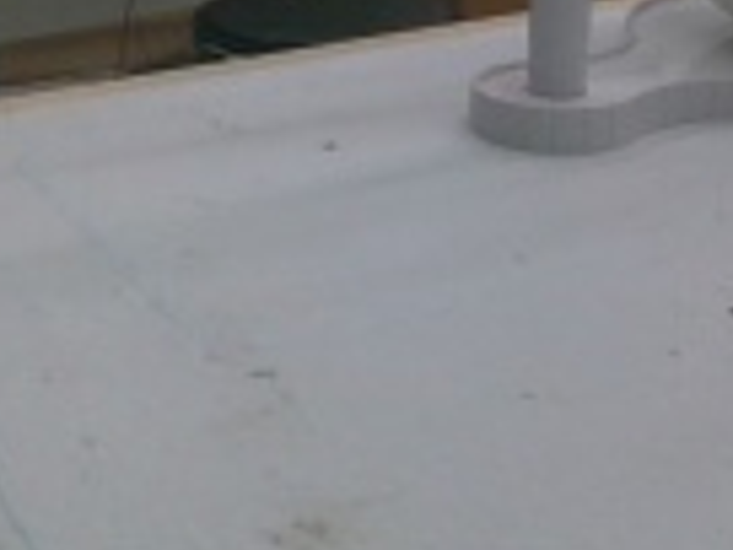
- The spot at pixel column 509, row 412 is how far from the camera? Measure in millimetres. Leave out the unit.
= 246
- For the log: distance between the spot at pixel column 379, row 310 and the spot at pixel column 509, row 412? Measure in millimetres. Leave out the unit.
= 53
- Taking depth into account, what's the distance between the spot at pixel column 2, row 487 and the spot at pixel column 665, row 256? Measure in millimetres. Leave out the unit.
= 177
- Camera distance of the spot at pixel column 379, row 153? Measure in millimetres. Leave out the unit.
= 382
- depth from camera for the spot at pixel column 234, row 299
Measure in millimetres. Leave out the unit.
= 294
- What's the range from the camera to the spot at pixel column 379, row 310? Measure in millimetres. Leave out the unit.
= 287
